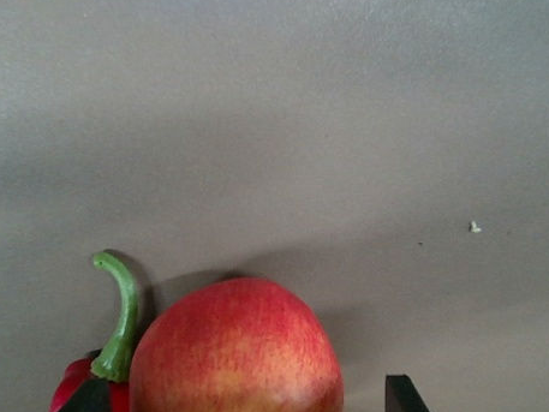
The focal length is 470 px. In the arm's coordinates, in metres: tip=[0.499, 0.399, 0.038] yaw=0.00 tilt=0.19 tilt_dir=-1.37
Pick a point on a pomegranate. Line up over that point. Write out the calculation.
Pomegranate: at (238, 376)
Spot straight below the gripper: (248, 384)
Offset right in the picture ≈ -0.002 m
Offset up in the picture ≈ 0.021 m
Picture right, in the arm's axes = (cos(yaw), sin(yaw)) = (cos(0.00), sin(0.00)) = (1.000, 0.000)
Picture up, in the arm's axes = (-sin(yaw), cos(yaw)) = (0.000, 1.000)
Move = offset right * picture right + offset up * picture up = -0.002 * (1.000, 0.000) + 0.021 * (0.000, 1.000) = (-0.002, 0.021) m
Goal = tip + move = (0.499, 0.399) + (-0.002, 0.021) = (0.497, 0.420) m
Distance to move = sqrt((-0.002)^2 + 0.021^2) = 0.021 m
Lined up to begin with (within 0.02 m)? 0.021 >= 0.02, so no
